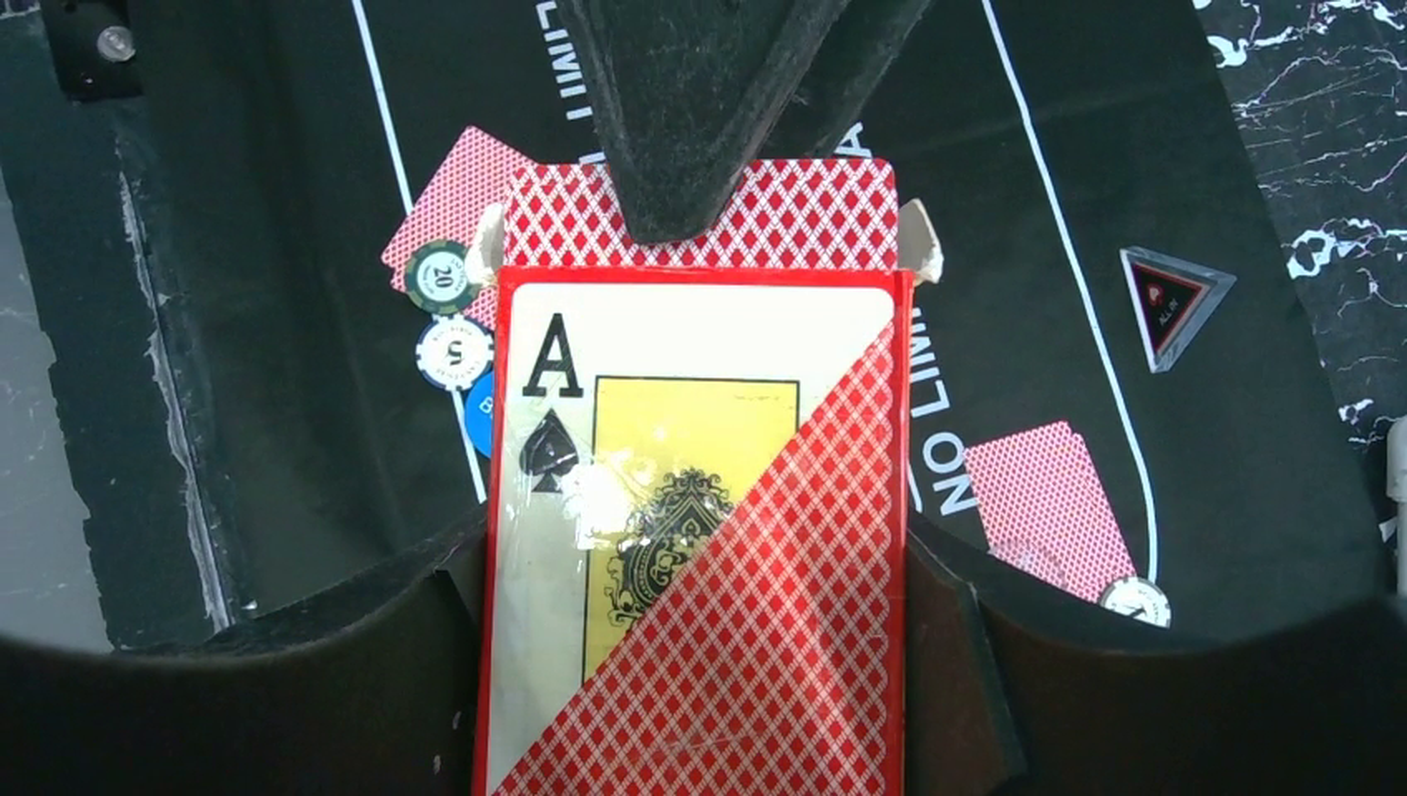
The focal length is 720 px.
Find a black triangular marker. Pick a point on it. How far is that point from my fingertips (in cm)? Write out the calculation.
Where the fingertips would meet: pixel (695, 497), depth ≈ 14.9 cm
Black triangular marker: pixel (1180, 289), depth ≈ 36.6 cm
Ahead = object depth − fingertip depth = 36.6 − 14.9 = 21.7 cm
Right of the fingertips ≈ 24.6 cm
Down from the fingertips ≈ -7.9 cm
Straight-line distance = √(ahead² + right² + down²) = √(21.7² + 24.6² + (-7.9)²) = 33.7 cm
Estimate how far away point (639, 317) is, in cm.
11.2
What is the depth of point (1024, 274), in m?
0.397
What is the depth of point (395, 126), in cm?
38.4
